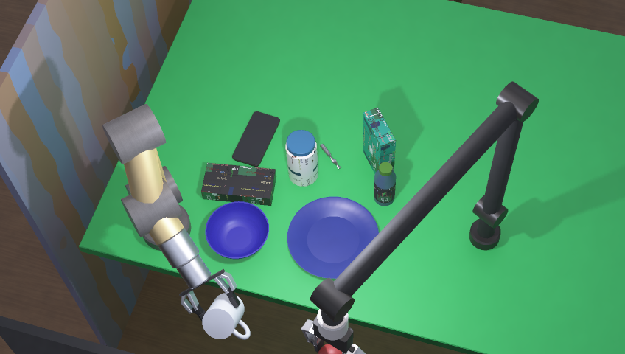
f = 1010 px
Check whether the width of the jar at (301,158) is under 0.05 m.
No.
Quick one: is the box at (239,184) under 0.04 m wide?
No.
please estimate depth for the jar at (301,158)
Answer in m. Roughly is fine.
Around 2.3 m.
